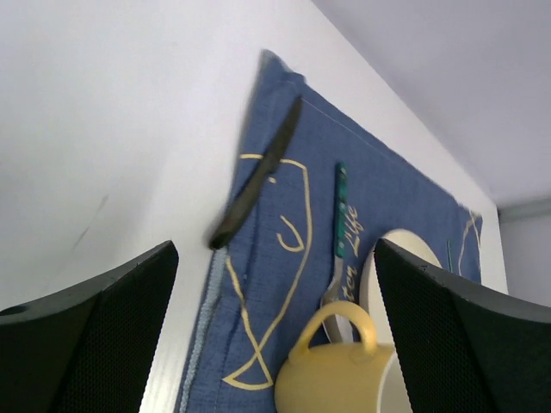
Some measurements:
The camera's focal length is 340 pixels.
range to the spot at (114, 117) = 23 centimeters.
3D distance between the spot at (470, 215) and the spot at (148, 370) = 66 centimeters.
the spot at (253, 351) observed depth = 25 centimeters.
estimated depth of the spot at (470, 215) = 63 centimeters.
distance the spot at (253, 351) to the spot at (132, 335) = 17 centimeters.
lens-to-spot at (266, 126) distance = 32 centimeters.
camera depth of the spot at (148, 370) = 12 centimeters.
